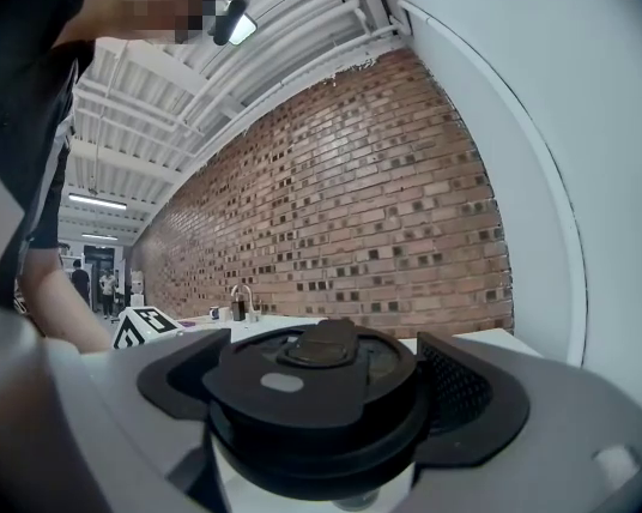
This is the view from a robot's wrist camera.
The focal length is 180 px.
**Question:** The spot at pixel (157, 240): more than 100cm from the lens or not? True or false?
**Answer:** True.

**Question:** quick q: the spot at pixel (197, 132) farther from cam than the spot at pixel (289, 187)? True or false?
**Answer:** True.

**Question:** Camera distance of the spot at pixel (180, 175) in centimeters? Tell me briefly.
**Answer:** That's 246.6cm.

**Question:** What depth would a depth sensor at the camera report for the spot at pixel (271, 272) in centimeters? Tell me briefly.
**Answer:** 112.1cm or so.

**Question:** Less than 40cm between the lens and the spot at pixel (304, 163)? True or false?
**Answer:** False.

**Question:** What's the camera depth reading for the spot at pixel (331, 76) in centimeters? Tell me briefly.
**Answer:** The spot at pixel (331, 76) sits about 99.7cm away.

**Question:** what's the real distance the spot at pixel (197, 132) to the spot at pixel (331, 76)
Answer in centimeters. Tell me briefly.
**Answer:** approx 148.4cm

